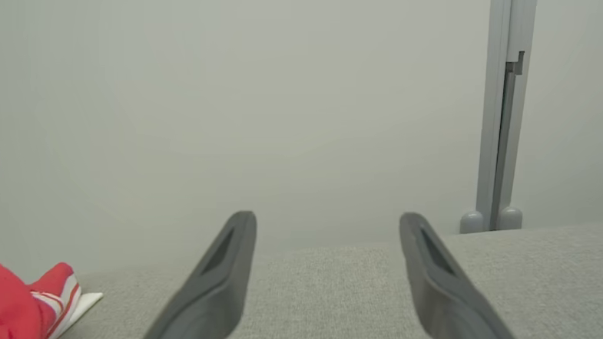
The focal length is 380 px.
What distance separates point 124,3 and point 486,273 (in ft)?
1.869

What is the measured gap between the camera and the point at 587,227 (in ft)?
1.095

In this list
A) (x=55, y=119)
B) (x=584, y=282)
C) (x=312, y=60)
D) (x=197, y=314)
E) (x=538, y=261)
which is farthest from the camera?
(x=55, y=119)

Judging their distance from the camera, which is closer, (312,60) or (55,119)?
(312,60)

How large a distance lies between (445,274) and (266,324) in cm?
20.9

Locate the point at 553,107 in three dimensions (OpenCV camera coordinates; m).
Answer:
(0.395, -0.098, 0.557)

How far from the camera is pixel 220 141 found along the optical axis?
0.614 metres

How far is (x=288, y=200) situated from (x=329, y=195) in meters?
0.069

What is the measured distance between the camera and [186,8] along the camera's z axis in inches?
21.74

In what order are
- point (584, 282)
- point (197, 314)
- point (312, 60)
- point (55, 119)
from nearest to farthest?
point (197, 314) → point (584, 282) → point (312, 60) → point (55, 119)

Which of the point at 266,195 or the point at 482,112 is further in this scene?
the point at 266,195

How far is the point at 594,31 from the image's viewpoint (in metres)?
0.515

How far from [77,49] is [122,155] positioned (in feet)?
0.539

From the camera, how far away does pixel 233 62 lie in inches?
22.49

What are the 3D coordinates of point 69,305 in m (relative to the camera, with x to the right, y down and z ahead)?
(-0.182, 0.108, 0.303)

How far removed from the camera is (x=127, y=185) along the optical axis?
65.4 cm

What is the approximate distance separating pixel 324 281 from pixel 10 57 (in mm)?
592

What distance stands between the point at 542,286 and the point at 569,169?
1.463 ft

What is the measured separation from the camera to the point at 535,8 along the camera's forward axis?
51.4cm

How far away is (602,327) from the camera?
0.203 meters

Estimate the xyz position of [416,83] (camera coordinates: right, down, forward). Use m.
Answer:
(0.173, -0.128, 0.558)

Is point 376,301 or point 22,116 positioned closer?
point 376,301

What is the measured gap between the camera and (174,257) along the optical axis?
27.38 inches
